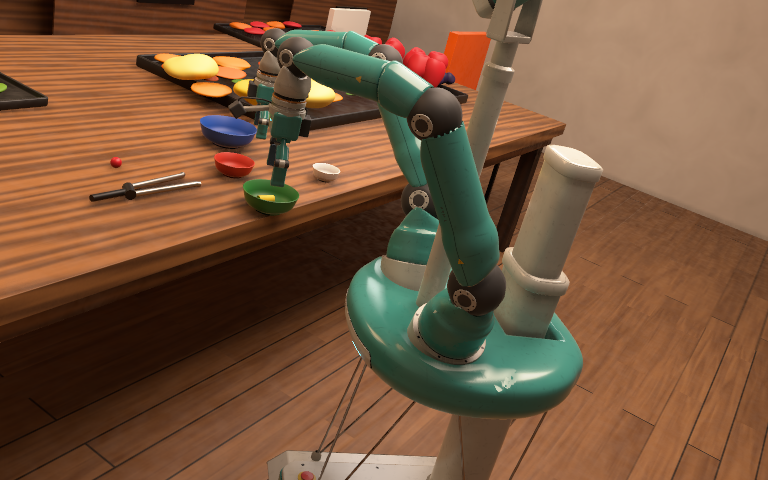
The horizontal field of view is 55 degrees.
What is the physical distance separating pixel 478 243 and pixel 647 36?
503.5 cm

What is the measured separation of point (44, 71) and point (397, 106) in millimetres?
1846

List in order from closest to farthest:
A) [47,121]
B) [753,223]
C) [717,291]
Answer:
[47,121]
[717,291]
[753,223]

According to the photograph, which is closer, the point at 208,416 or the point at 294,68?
the point at 294,68

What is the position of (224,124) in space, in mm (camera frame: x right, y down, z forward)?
(-522, -378, 2388)

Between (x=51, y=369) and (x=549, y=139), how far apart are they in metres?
2.65

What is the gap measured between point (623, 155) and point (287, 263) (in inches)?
142.91

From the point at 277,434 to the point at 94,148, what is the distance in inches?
40.53

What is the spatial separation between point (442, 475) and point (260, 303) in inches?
54.23

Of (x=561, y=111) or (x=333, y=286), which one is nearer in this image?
(x=333, y=286)

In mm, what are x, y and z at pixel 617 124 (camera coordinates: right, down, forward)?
(1898, -939, 5938)

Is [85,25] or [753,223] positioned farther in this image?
[753,223]

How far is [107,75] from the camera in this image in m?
2.69

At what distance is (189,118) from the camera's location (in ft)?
8.12

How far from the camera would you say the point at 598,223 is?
16.293ft

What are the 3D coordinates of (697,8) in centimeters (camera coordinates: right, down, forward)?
(233.3, -172.2, 543.5)

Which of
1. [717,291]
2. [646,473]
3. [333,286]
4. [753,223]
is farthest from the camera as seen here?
[753,223]

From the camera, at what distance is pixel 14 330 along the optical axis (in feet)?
4.68

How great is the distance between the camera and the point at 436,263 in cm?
153.6

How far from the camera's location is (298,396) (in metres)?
2.51

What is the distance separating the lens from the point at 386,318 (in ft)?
4.96

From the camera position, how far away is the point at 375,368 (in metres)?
1.46

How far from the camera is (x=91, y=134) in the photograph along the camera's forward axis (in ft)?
7.00
